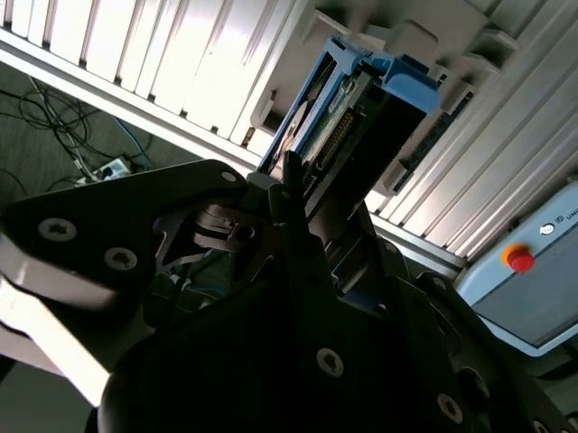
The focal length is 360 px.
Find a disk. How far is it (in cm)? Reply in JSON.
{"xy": [348, 112], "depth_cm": 12.8}
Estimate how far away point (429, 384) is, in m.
0.072
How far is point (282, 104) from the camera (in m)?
0.409
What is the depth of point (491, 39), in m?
0.350
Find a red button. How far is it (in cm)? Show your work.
Location: (521, 258)
Edge pixels: (512, 244), (523, 272)
Apparent size = sqrt((523 - 512)**2 + (272 - 244)**2) = 30 px
True size ~ 3.8 cm
Depth = focal length * true size / apparent size = 360 * 3.8 / 30 = 45.6 cm
